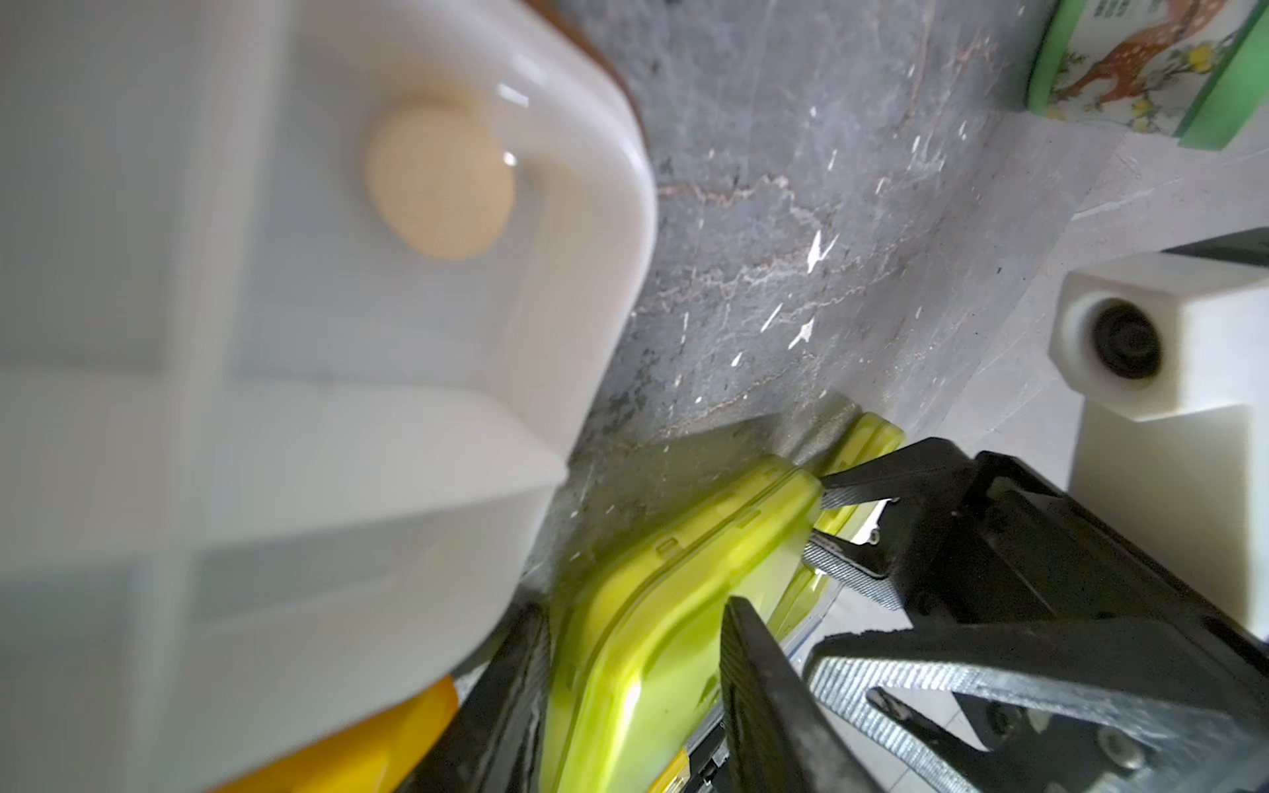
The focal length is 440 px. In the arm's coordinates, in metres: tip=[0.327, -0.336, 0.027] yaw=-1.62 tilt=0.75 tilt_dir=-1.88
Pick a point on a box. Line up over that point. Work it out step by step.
Box: at (638, 653)
Spot straight below the gripper: (633, 630)
Offset right in the picture ≈ -0.004 m
Offset up in the picture ≈ 0.008 m (as if seen from straight overhead; perspective puts the point's pixel below the landing spot)
Picture right, in the arm's axes = (cos(yaw), sin(yaw)) = (cos(-1.62), sin(-1.62)) = (-0.049, -0.999)
Picture up, in the arm's axes = (-sin(yaw), cos(yaw)) = (0.999, -0.049)
Move = offset right · picture right + offset up · picture up = -0.004 · (-0.049, -0.999) + 0.008 · (0.999, -0.049) = (0.008, 0.004) m
Goal = tip + move = (0.327, -0.336) + (0.008, 0.004) = (0.335, -0.332) m
Length of the move = √(0.008² + 0.004²) = 0.009 m
Lined up before the move (within 0.02 m)? 0.009 < 0.02, so yes
